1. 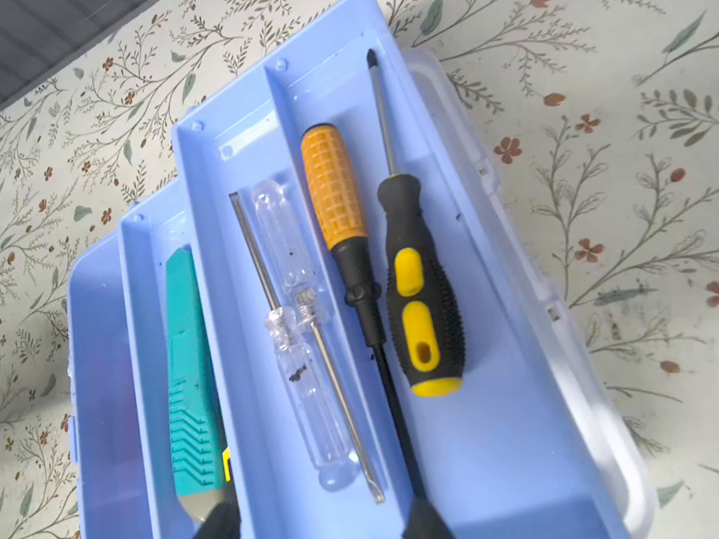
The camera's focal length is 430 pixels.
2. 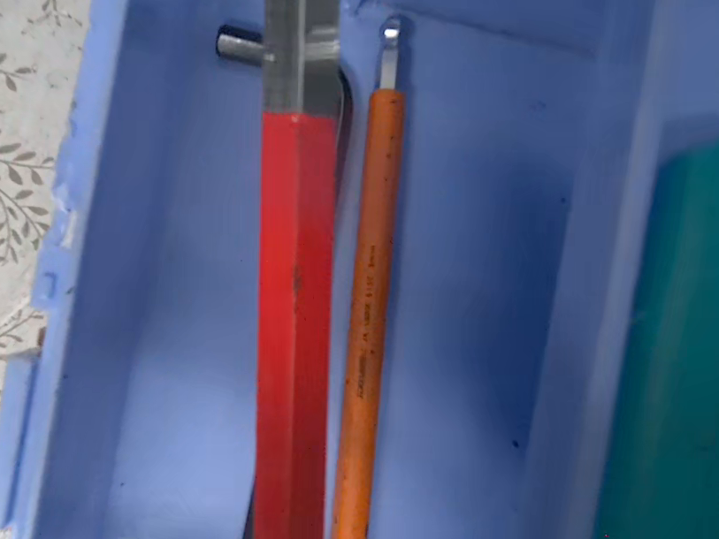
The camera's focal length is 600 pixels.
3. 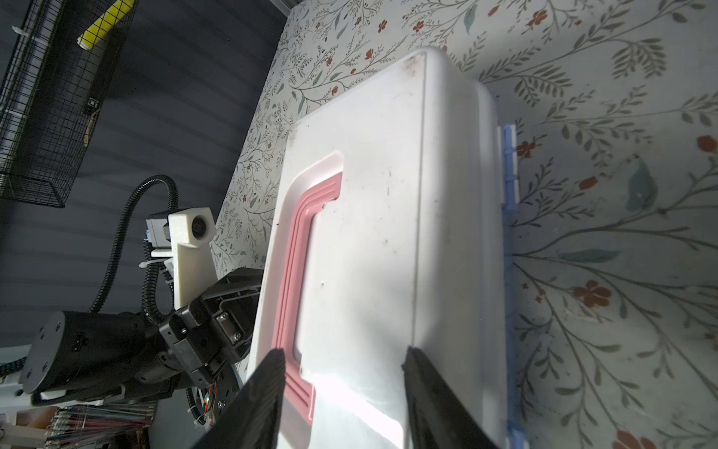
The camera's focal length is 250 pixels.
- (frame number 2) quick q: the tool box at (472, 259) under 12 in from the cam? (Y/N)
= Y
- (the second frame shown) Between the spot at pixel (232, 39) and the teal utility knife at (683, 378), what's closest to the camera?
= teal utility knife at (683, 378)
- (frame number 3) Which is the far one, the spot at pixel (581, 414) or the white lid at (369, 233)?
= spot at pixel (581, 414)
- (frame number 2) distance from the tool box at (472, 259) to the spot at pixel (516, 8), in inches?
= 2.8
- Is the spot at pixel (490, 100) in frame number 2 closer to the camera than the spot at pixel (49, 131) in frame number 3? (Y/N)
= Y
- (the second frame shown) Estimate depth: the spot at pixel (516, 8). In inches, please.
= 7.1
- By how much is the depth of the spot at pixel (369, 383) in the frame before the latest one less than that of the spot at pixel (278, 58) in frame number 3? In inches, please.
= 17.5
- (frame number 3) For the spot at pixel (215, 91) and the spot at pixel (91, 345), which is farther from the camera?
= spot at pixel (215, 91)
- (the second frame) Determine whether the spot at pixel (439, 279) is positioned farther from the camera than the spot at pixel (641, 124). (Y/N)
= Y
